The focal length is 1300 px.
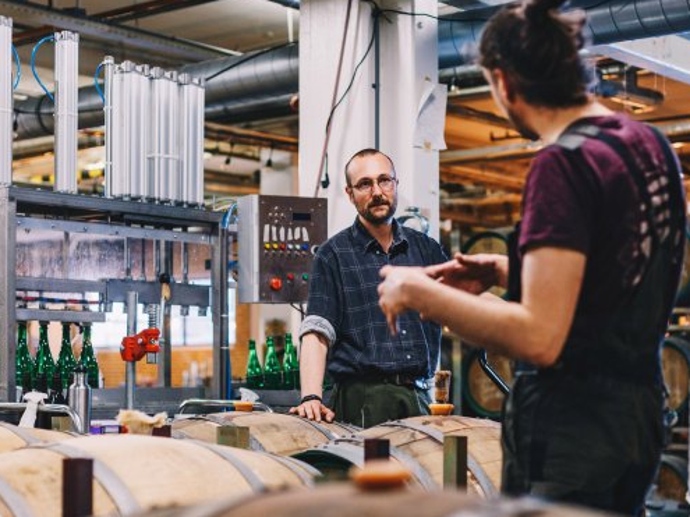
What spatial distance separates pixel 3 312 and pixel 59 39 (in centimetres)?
122

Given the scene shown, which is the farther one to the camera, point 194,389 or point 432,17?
point 432,17

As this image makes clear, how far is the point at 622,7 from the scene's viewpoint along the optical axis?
7.74 metres

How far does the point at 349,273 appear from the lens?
15.1 ft

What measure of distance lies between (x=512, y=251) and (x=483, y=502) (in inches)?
37.5

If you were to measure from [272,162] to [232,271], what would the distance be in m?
9.19

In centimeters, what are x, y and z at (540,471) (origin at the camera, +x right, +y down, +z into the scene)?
(31, 34, 209)

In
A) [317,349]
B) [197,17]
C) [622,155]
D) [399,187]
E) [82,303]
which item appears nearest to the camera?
[622,155]

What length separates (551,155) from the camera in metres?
2.04

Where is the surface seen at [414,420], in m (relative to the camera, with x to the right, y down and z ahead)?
(0.20, 0.47, 3.75)

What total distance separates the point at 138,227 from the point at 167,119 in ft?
1.73

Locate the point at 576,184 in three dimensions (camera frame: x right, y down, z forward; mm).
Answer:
(360, -115, 2019)

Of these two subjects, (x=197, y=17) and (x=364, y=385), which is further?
(x=197, y=17)

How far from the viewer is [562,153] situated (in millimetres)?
2038

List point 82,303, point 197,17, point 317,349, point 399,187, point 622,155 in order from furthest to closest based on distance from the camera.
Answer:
point 197,17, point 399,187, point 82,303, point 317,349, point 622,155

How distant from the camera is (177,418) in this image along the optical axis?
4413 millimetres

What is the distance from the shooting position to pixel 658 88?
12653 millimetres

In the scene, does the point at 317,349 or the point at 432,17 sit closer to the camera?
the point at 317,349

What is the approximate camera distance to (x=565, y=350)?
207 cm

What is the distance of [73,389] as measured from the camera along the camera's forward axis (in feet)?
15.9

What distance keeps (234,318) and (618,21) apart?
10835 millimetres

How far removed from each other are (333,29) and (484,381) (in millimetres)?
5204

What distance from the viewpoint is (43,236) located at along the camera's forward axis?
550 cm
